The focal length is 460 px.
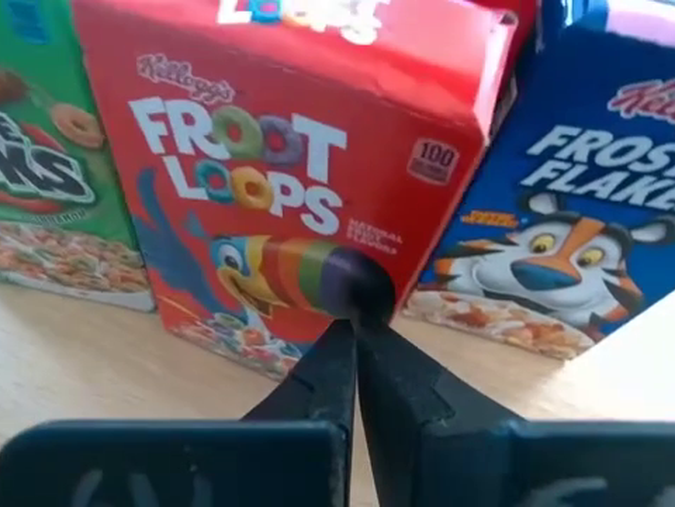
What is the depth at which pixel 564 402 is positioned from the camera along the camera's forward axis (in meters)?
0.176

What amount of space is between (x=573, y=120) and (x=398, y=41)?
5.9 centimetres

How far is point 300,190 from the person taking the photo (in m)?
0.087

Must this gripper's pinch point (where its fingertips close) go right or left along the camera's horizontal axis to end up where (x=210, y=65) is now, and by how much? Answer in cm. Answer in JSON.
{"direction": "left", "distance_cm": 2.5}

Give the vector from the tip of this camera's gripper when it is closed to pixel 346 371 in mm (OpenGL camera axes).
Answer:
(-3, -1, 35)

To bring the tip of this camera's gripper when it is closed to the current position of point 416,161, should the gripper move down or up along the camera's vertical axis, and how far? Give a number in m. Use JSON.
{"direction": "up", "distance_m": 0.033}

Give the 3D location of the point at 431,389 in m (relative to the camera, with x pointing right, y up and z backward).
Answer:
(0.014, -0.020, -0.069)

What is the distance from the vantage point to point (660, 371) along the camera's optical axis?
0.628 ft

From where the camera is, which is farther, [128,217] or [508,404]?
[508,404]

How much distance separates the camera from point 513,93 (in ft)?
0.351

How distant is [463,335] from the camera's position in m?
0.187

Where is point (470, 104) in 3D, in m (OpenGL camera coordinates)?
(0.019, 0.021, -0.066)

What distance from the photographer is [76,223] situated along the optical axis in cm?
12.8

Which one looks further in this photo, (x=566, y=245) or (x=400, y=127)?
(x=566, y=245)

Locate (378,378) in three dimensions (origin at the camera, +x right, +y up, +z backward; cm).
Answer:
(0.7, -2.1, -7.8)

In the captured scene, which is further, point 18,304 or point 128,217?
point 18,304

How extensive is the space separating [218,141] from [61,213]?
71 millimetres

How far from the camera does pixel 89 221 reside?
4.97 inches

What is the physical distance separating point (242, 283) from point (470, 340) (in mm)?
106

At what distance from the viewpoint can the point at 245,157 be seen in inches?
3.31

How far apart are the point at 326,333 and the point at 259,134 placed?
0.134 feet

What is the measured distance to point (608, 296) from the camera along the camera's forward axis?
0.512 feet

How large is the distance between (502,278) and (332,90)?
11.0 cm

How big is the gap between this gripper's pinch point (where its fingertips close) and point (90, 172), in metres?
0.076

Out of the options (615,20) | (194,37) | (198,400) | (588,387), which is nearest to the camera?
(194,37)

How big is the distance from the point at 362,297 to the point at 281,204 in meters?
0.029

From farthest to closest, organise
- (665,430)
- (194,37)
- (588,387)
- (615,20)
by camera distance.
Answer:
(588,387), (615,20), (194,37), (665,430)
